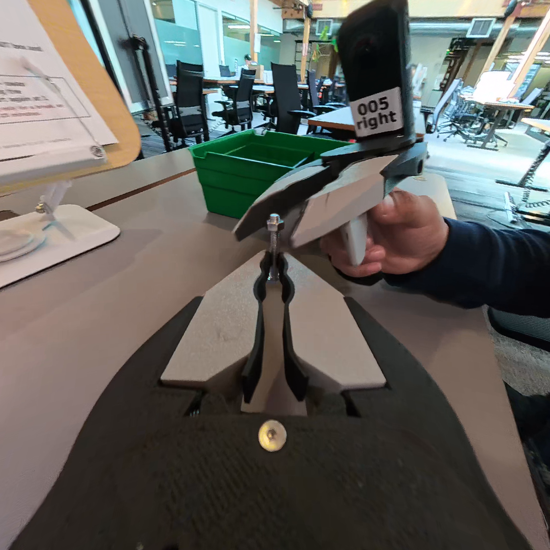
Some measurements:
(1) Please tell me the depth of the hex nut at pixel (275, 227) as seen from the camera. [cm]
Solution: 12.8cm
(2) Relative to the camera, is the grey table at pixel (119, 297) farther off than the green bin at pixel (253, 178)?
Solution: no
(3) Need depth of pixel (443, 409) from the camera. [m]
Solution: 0.058m
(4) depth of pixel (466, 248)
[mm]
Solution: 225mm
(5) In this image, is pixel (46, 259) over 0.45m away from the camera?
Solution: no
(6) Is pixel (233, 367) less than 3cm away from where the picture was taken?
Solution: no
